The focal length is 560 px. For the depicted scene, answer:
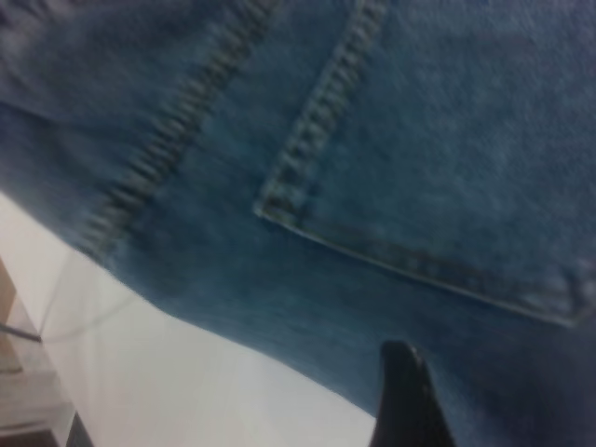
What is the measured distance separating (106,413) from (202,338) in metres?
0.107

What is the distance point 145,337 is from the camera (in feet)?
1.115

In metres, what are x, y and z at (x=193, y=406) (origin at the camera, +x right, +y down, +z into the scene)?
(-0.053, 0.095, 0.305)

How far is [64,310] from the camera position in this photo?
0.411 m

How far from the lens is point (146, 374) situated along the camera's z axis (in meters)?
0.336

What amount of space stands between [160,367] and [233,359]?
2.52 inches

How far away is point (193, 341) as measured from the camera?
0.309 meters

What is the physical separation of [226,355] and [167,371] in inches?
2.08

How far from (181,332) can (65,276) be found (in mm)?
143

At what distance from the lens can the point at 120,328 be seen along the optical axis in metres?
0.359

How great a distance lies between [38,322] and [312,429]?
279 mm

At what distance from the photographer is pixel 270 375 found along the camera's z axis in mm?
267

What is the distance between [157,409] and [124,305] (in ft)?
0.229

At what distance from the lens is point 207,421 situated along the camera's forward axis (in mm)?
296

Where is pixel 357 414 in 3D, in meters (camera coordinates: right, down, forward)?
(0.026, 0.076, 0.231)

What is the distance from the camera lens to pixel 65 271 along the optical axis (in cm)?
41.5

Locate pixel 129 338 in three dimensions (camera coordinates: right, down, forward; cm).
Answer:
(-10.1, 6.8, 35.1)

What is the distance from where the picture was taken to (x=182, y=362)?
12.36 inches
